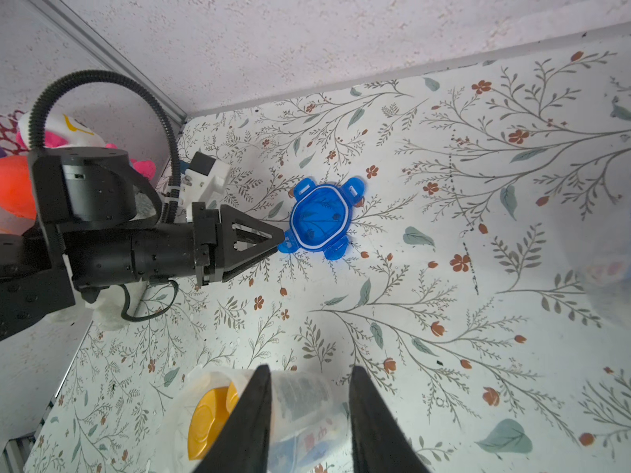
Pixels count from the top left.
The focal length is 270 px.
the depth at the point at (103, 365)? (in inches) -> 18.1 inches.
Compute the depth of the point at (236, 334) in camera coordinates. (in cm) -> 34.6 centimetres.
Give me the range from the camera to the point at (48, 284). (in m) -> 0.204 metres.
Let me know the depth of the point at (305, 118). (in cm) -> 42.9 centimetres.
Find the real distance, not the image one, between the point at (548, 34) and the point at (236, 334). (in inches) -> 19.5 inches.
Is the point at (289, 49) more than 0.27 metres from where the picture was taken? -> Yep.
